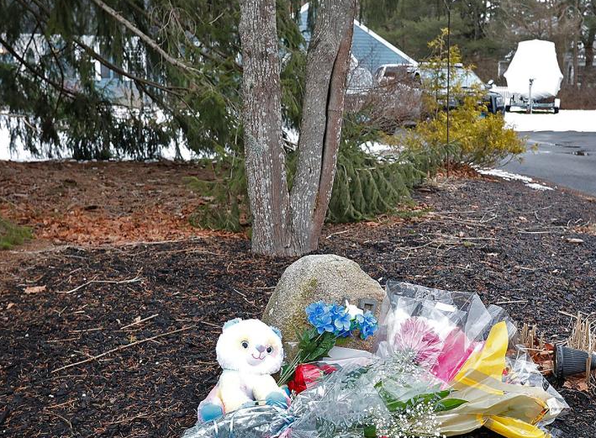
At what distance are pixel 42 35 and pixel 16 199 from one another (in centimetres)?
225

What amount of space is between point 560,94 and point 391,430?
94.8 feet

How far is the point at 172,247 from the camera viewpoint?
4.85 meters

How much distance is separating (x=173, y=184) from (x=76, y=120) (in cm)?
186

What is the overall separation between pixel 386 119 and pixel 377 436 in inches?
263

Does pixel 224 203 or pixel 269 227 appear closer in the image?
pixel 269 227

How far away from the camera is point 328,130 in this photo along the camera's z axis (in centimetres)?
457

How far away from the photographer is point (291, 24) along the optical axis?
6.46 metres

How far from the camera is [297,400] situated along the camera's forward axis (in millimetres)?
2385

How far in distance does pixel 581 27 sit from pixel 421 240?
27.9m

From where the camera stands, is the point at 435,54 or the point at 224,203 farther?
the point at 435,54

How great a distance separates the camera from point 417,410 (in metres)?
2.30

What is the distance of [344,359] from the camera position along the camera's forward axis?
2.75 m

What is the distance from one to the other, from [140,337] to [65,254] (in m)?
1.55

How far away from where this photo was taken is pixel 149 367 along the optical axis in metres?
3.05

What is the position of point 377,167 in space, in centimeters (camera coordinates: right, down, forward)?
(76, -49, 634)

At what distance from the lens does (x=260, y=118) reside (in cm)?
440

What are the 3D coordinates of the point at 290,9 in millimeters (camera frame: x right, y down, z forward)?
(-89, -2398, 7501)

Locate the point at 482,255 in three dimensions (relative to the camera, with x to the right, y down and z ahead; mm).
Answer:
(1382, 272, 4987)

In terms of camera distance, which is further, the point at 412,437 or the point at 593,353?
the point at 593,353

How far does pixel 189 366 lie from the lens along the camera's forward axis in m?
3.06

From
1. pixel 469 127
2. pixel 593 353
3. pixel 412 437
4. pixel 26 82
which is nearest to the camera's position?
pixel 412 437

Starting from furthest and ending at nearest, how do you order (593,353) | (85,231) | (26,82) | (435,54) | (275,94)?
(435,54) > (26,82) > (85,231) > (275,94) > (593,353)
